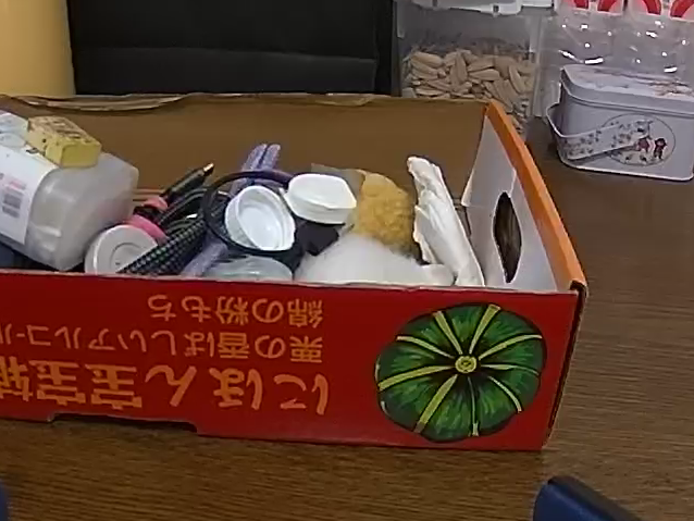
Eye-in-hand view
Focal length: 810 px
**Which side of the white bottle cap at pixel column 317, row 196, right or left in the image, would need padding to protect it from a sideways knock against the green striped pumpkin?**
Right

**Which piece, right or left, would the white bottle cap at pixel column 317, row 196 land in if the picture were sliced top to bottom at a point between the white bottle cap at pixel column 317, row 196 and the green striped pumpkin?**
Left

